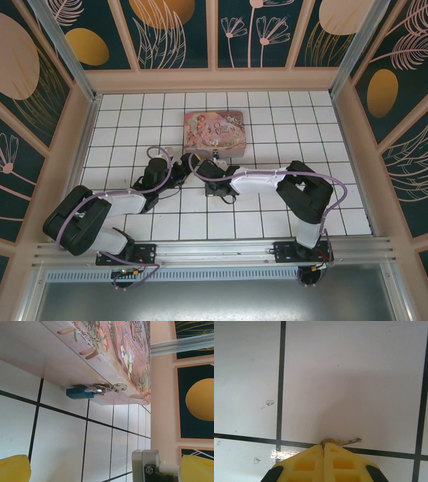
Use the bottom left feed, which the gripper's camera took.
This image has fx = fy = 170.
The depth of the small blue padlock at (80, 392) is 19.5 centimeters.
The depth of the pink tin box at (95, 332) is 11.5 centimeters.
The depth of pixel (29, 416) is 16.7 centimeters.
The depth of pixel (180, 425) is 72.0 centimeters.
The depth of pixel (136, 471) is 14.2 centimeters.
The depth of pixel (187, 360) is 77.6 centimeters.
